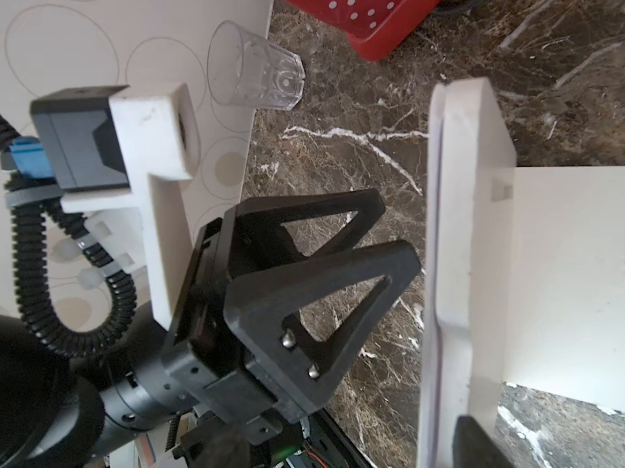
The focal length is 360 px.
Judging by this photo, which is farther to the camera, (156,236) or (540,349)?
(540,349)

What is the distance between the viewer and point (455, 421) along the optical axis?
0.335 feet

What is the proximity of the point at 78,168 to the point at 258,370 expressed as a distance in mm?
95

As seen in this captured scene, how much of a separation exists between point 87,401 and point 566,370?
28.2 cm

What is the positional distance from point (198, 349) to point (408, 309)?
9.83 inches

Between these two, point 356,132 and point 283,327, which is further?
point 356,132

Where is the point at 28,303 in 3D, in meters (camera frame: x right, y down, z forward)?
(-0.107, 0.025, 0.149)

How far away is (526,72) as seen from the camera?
25.2 cm

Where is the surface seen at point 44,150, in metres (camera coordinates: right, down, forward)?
(-0.091, -0.027, 0.134)

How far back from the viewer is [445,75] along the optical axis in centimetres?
30.1

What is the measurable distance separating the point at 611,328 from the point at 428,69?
237mm

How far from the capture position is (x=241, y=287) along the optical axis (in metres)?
0.143

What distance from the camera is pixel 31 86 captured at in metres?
0.441

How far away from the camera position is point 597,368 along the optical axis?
8.66 inches

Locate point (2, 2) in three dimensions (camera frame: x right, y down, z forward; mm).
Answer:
(-312, -219, 400)

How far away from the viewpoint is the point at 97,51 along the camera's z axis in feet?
1.511

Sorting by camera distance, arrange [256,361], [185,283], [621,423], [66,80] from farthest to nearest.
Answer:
[66,80], [621,423], [185,283], [256,361]

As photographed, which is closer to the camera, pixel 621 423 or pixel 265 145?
pixel 621 423

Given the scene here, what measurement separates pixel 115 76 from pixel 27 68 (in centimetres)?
8.5

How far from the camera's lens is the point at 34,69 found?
17.18 inches

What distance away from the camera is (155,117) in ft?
0.427

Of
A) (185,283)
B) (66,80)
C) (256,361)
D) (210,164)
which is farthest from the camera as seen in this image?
(210,164)

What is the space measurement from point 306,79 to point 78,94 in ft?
1.126
